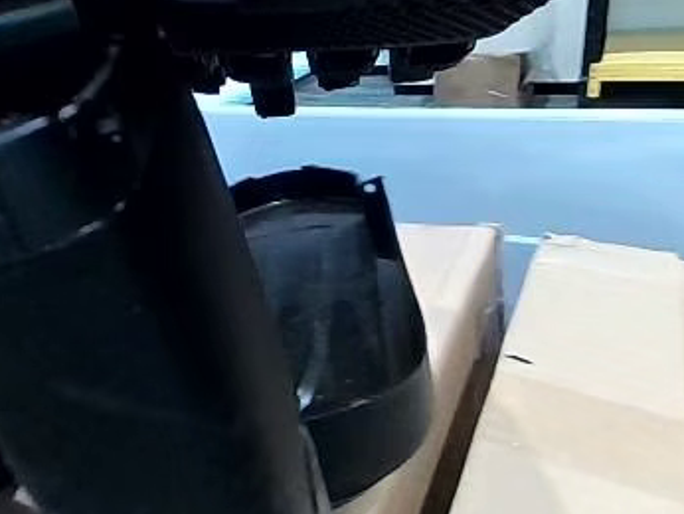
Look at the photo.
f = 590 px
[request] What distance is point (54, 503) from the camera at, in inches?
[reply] roughly 2.8 in
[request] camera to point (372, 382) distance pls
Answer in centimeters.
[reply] roughly 17.3 cm
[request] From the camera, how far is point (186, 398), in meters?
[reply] roughly 0.069 m
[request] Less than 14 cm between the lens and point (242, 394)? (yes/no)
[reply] yes
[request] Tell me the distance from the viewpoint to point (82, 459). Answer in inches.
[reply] roughly 2.7 in
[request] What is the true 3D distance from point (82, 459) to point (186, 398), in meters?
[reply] roughly 0.014 m
